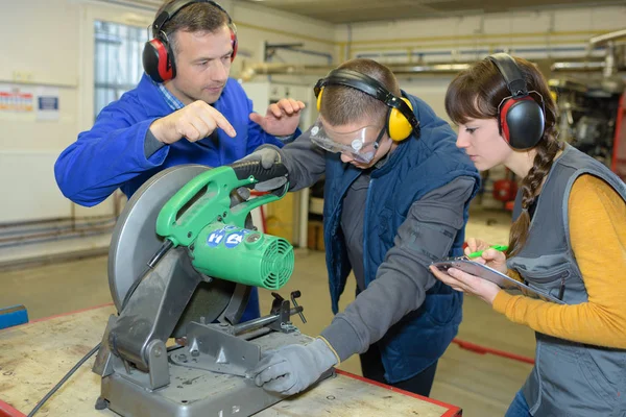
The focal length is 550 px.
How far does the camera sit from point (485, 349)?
142 inches

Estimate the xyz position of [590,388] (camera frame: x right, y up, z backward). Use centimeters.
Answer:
(60, -39, -118)

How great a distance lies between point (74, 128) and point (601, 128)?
5.16 m

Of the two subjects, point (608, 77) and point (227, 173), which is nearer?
point (227, 173)

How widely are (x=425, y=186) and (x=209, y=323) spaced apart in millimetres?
624

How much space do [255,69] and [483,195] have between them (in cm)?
357

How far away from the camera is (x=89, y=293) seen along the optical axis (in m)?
4.53

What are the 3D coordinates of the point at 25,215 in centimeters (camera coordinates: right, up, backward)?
(-265, -6, -506)

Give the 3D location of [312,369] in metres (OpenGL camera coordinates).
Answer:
(0.00, -0.32, -1.08)

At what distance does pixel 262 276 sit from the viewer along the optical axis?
109 centimetres

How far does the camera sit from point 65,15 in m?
5.17

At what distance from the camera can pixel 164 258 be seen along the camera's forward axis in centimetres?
114

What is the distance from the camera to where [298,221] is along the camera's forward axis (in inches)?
255

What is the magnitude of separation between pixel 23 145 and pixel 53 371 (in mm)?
4388

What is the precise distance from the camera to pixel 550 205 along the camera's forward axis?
3.83ft

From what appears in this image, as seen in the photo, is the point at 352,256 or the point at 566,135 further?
the point at 566,135

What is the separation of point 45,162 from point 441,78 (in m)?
5.23

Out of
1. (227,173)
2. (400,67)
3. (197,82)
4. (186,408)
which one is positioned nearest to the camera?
(186,408)

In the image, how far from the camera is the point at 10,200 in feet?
16.2

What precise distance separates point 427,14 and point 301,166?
6.94 m

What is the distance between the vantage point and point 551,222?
1.17 metres

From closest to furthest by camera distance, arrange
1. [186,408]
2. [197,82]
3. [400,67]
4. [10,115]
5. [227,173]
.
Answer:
[186,408] → [227,173] → [197,82] → [10,115] → [400,67]

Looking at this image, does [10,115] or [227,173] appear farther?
[10,115]
